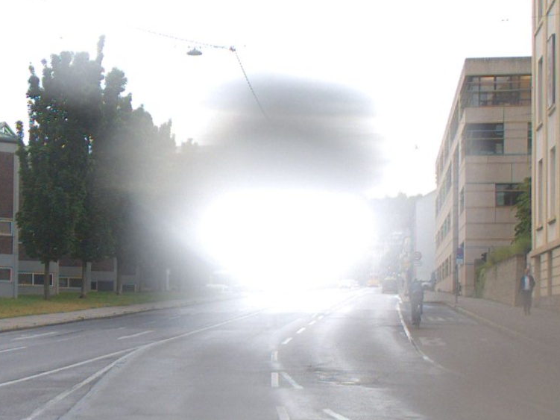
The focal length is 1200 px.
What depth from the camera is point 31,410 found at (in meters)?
14.3

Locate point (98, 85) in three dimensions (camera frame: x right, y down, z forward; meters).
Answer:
(-11.97, -7.88, 79.39)

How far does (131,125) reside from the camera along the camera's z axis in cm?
7913

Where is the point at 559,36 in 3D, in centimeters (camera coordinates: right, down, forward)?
(1190, -701, 5362)

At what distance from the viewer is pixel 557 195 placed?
56601 millimetres

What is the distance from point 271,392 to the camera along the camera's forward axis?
16622 mm

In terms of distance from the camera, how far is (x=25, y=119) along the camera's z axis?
227 feet

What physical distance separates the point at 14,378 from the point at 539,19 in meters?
47.2

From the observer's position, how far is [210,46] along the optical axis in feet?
122

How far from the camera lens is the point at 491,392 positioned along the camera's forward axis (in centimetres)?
1738

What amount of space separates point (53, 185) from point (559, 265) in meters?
29.6

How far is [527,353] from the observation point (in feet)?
85.4

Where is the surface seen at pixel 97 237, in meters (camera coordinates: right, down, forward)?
(-11.99, 1.73, 78.51)

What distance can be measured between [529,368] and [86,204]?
59397 mm

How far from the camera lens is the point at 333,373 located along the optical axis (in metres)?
20.3
